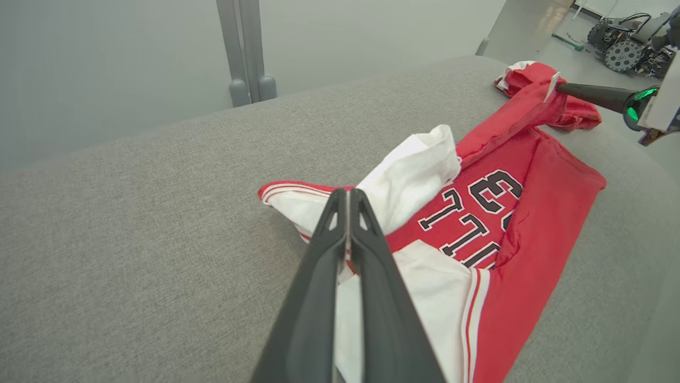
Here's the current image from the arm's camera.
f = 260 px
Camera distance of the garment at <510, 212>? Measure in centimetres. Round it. Depth: 28 centimetres.
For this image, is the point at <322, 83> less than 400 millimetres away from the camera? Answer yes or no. No.
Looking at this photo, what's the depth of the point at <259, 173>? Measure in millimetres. The depth is 270 millimetres.
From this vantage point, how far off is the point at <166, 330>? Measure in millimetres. I'd say 175 millimetres.
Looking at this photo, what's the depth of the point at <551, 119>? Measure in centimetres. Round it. 35 centimetres from the camera.
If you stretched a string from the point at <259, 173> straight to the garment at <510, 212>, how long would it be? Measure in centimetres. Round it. ~28 centimetres
